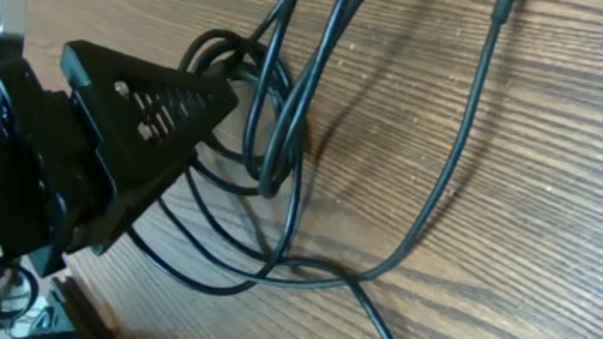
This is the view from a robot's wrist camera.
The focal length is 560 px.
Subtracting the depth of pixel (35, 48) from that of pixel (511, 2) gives -52.6 cm.
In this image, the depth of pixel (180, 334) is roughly 39.9 cm.
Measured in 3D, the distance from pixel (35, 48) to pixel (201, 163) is 48.4 cm.
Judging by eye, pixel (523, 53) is 21.8 cm from the camera.
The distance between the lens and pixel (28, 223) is 22.2 cm.
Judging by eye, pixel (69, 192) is 20.8 cm from the camera.
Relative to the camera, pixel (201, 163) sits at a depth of 38.3 cm.
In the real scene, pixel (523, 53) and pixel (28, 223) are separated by 20.7 cm, point to point.
